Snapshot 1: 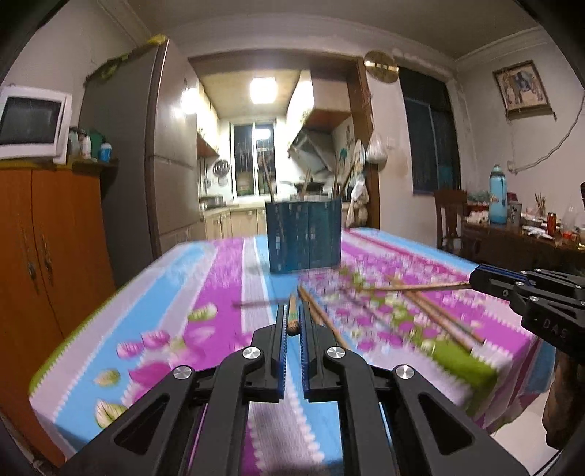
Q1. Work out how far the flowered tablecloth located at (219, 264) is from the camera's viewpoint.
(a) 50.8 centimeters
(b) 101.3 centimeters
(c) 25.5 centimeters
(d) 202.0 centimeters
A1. a

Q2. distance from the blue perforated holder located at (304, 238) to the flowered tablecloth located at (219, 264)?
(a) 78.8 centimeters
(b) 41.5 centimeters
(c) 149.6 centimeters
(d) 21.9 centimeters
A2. d

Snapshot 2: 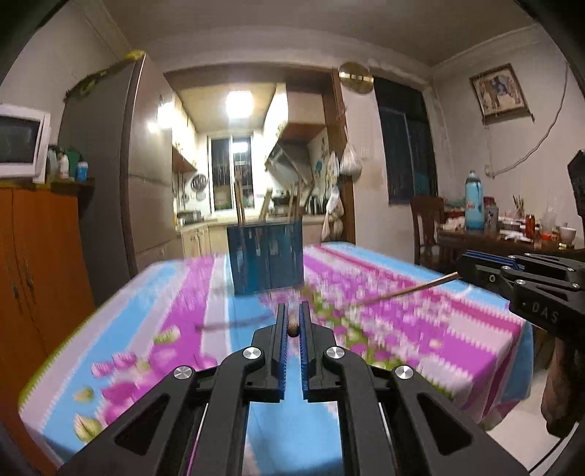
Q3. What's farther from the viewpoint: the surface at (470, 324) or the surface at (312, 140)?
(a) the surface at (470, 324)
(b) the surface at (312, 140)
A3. b

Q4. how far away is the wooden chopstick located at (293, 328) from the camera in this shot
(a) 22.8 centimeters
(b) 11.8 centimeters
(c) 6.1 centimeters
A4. b

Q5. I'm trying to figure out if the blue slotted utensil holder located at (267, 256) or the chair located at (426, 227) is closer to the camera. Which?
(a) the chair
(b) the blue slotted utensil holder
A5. b

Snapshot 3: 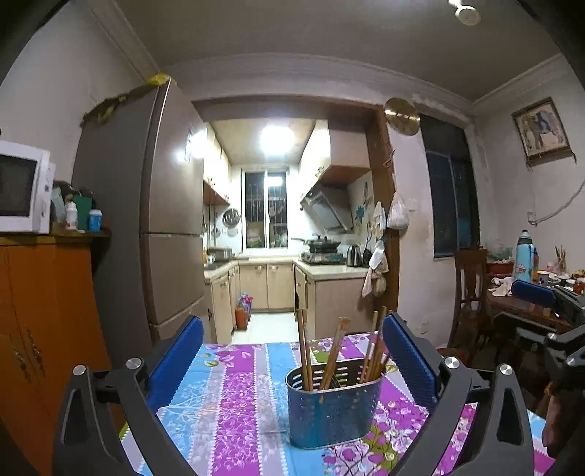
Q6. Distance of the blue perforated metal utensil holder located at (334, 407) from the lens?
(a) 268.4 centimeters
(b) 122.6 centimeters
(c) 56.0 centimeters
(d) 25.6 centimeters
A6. d

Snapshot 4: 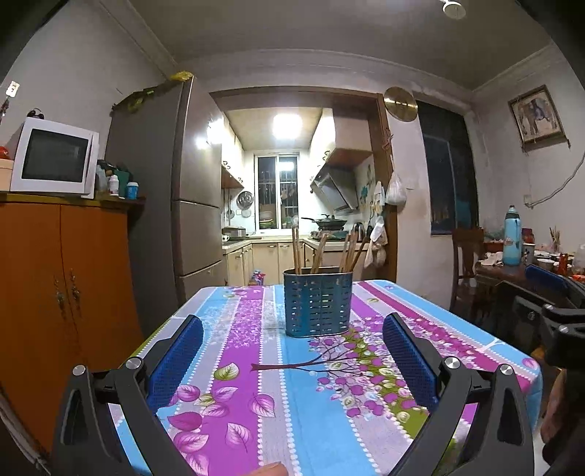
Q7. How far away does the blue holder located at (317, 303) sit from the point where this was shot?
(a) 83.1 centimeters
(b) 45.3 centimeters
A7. b

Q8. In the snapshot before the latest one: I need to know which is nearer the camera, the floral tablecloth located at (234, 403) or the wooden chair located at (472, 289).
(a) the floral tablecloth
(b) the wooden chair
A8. a

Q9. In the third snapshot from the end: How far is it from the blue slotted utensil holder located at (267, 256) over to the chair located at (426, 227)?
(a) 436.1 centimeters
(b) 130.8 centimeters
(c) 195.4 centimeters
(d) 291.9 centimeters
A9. c

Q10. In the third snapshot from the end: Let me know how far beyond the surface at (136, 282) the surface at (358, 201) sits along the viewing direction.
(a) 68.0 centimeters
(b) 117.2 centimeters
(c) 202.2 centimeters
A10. b

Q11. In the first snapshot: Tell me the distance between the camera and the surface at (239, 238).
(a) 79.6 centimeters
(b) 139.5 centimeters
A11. a

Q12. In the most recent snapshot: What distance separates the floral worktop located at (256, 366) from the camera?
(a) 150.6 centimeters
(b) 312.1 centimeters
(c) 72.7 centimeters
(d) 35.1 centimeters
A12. d

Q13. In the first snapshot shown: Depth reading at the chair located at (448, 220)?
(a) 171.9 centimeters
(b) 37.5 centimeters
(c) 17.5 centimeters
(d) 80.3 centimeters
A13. a

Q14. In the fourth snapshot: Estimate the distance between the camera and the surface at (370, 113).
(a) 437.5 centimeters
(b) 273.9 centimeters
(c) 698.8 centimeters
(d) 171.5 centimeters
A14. d

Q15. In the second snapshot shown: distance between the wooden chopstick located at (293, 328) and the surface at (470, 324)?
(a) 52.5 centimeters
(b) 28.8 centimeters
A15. b

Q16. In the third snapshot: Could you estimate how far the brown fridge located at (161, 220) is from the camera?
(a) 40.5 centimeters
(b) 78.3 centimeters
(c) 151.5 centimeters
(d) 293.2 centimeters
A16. b

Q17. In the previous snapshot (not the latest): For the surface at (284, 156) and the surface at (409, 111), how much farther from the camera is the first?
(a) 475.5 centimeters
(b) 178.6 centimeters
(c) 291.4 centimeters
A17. b

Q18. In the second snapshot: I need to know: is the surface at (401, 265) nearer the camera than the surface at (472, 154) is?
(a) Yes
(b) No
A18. a

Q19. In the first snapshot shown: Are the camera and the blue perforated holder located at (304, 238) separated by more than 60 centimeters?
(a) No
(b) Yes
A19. a

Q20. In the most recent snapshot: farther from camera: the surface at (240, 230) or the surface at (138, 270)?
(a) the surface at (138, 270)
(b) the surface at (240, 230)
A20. b

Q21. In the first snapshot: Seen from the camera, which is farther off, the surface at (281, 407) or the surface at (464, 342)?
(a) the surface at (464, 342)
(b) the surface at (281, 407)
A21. a

